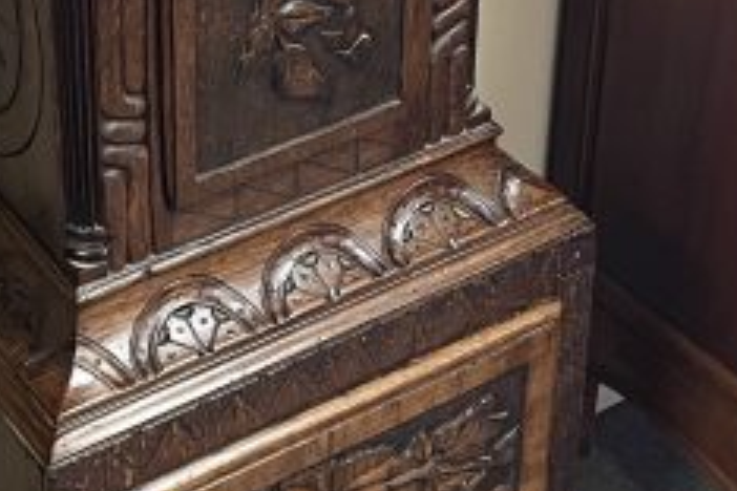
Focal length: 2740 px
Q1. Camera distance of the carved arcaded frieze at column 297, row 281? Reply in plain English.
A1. Roughly 6.4ft from the viewpoint.

